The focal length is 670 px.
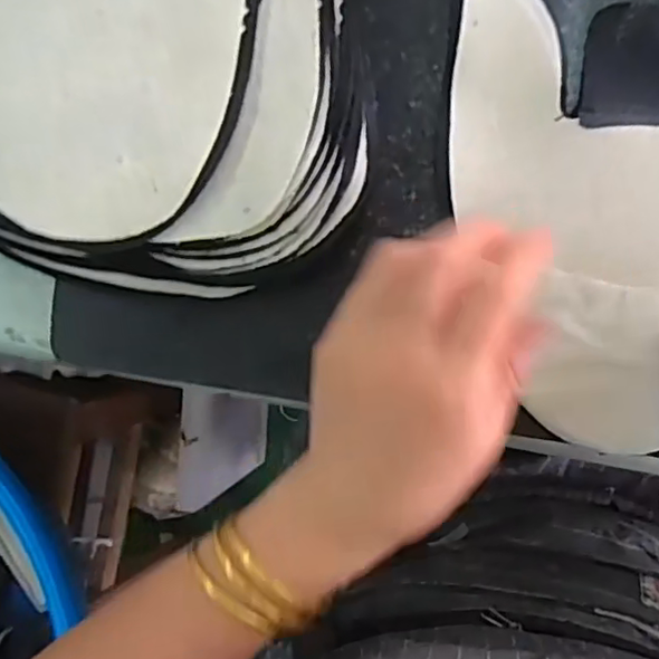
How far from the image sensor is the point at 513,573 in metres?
0.36

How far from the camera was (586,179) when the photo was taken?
289mm

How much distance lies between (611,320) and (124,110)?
0.730 ft

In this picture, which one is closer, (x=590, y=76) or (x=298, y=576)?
(x=298, y=576)

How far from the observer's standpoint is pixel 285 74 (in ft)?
0.91

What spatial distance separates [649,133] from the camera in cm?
28.1

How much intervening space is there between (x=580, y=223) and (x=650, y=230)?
0.03 metres

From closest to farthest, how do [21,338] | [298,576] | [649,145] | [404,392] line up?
[404,392]
[298,576]
[649,145]
[21,338]

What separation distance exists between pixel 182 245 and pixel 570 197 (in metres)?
0.17

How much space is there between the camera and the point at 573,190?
0.951 ft

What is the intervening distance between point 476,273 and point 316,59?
0.375 feet

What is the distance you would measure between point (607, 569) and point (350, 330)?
22.8cm

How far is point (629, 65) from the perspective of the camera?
28.6cm

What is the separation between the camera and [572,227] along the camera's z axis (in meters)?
0.29

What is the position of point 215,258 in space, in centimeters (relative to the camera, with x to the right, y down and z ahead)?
(-4.5, -2.9, 29.1)

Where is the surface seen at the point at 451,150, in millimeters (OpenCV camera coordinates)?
(57, -79, 298)

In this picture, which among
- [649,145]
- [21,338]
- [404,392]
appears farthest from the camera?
[21,338]

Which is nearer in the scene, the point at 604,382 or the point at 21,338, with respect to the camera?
the point at 604,382

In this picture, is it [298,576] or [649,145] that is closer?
[298,576]

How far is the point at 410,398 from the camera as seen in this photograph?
0.23 m

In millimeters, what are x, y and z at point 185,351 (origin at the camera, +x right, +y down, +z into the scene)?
(-65, 11, 329)

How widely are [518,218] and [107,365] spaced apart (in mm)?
208

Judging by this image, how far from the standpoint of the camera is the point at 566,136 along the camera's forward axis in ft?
0.95
